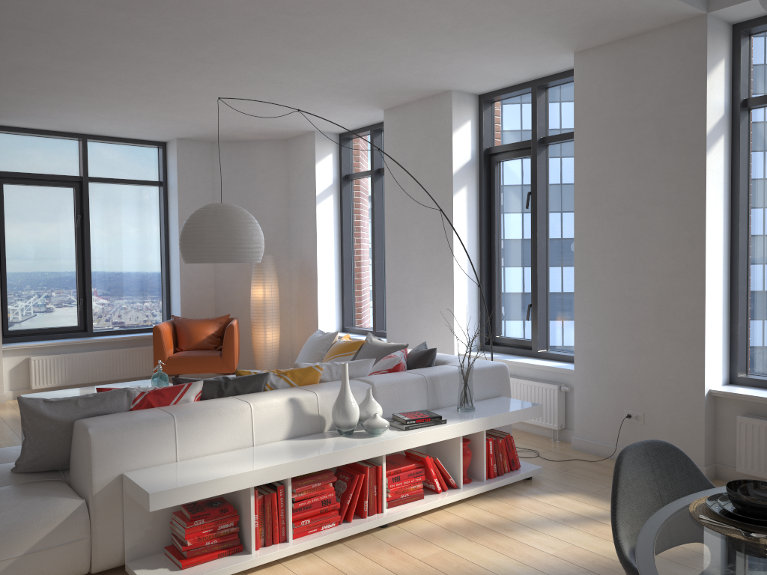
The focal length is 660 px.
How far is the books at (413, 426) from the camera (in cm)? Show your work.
Edges: (389, 424), (445, 423)
Real size: about 33.7 cm
Size in the image = sqrt((445 - 389)^2 + (424 - 423)^2) = 56 px
Depth = focal length * real size / size in the image = 660 * 33.7 / 56 = 397.2 cm
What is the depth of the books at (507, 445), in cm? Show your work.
Edges: (492, 429), (518, 469)
Real size: about 31.9 cm
Size in the image = sqrt((518 - 492)^2 + (469 - 429)^2) = 48 px
Depth = focal length * real size / size in the image = 660 * 31.9 / 48 = 438.6 cm
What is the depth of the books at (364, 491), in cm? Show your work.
Edges: (354, 462), (366, 517)
Real size: about 30.9 cm
Size in the image = sqrt((366 - 354)^2 + (517 - 462)^2) = 56 px
Depth = focal length * real size / size in the image = 660 * 30.9 / 56 = 364.2 cm
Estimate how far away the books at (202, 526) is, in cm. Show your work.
Edges: (172, 522), (237, 524)
Real size: about 31.4 cm
Size in the image = sqrt((237 - 172)^2 + (524 - 522)^2) = 65 px
Depth = focal length * real size / size in the image = 660 * 31.4 / 65 = 318.8 cm
